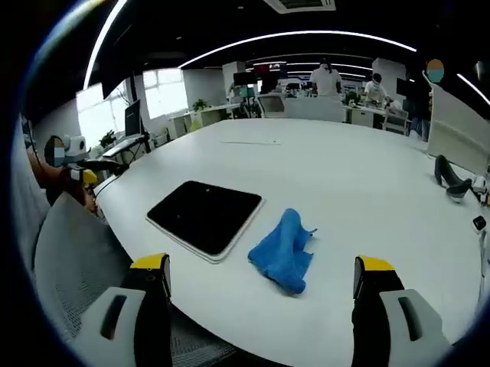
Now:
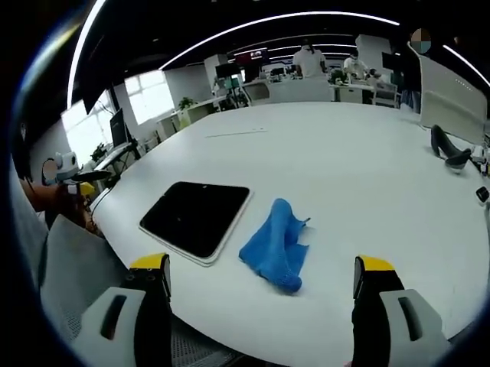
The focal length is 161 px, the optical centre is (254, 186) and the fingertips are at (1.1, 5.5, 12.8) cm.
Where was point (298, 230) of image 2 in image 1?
[306, 238]
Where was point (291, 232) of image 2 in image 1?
[299, 240]
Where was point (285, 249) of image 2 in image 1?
[294, 253]
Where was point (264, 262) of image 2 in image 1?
[273, 264]
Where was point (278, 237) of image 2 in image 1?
[288, 242]
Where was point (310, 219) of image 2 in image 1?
[317, 229]
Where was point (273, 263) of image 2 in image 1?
[282, 264]
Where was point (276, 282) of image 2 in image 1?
[282, 283]
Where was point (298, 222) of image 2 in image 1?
[305, 232]
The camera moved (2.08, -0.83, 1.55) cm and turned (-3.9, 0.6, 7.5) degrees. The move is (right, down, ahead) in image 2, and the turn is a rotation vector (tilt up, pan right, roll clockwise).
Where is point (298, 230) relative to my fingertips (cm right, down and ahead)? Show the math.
Match in image 1: (306, 238)
Lens distortion: too large to triangulate
Depth ≈ 20.5 cm
Right of the camera ≈ 5.9 cm
Down from the camera ≈ 6.0 cm
From the fingertips = (right, down, depth) − fingertips = (5.9, 6.0, 20.5) − (1.1, 5.5, 12.8) = (4.8, 0.5, 7.7) cm
Is that point where the fingertips would close? no
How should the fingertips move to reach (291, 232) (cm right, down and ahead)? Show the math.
Match in image 1: (299, 240)
Lens distortion: too large to triangulate
Depth ≈ 19.6 cm
Right of the camera ≈ 4.7 cm
Down from the camera ≈ 6.0 cm
From the fingertips = (right, down, depth) − fingertips = (4.7, 6.0, 19.6) − (1.1, 5.5, 12.8) = (3.6, 0.5, 6.8) cm
Is that point where the fingertips would close? no
